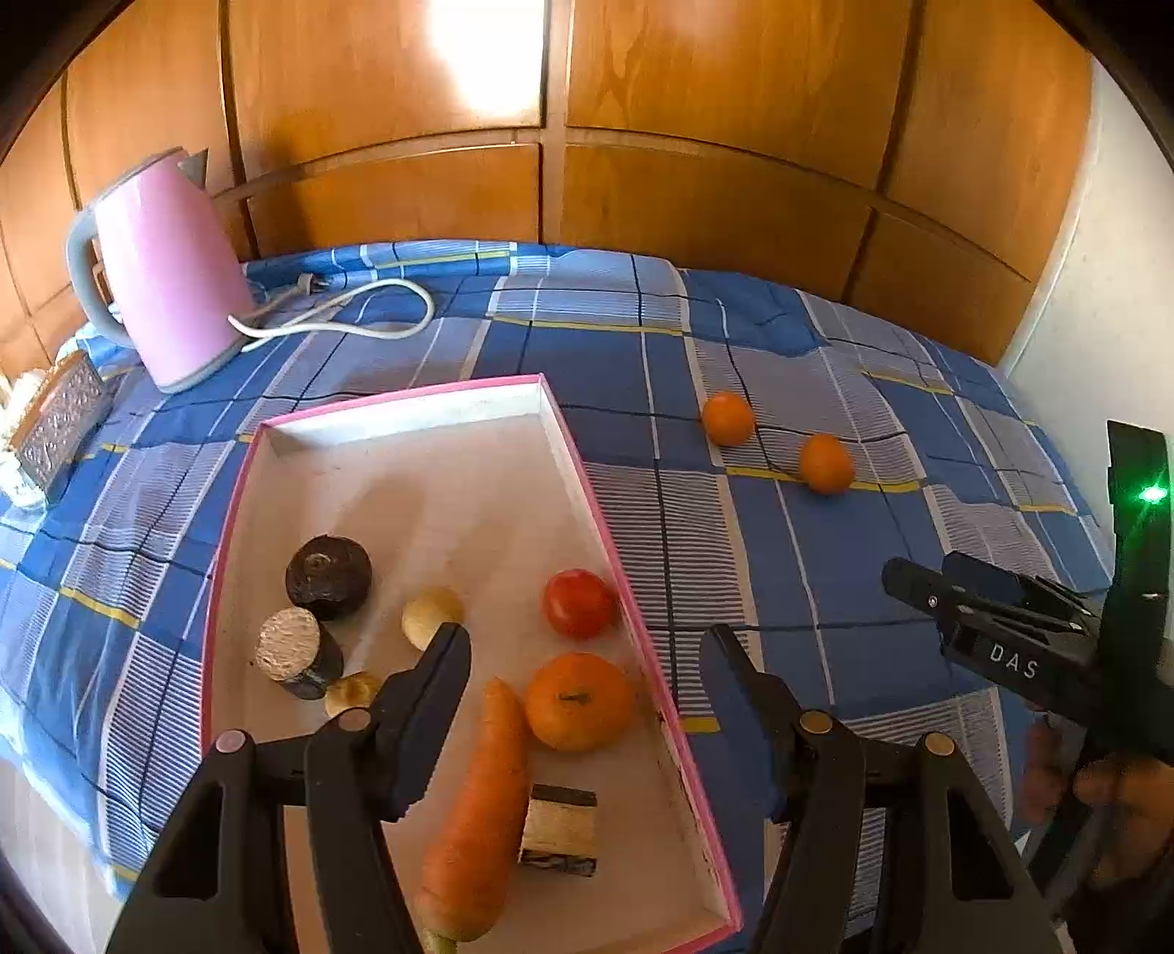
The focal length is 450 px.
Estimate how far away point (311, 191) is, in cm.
34.7
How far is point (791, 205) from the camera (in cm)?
38.2
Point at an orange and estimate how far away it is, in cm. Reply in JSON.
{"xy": [727, 419], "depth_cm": 27.1}
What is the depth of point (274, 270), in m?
0.395
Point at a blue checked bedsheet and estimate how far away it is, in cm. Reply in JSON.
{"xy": [703, 518], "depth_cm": 24.6}
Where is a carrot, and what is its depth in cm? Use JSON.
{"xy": [470, 859], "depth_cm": 10.9}
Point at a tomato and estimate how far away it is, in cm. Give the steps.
Pixel: (577, 601)
Opposite edges: (554, 575), (600, 631)
Apparent size = √((600 − 554)² + (631 − 575)²) = 72 px
Real size ≈ 3.0 cm
Depth = focal length × real size ÷ apparent size = 450 × 3.0 ÷ 72 = 18.8 cm
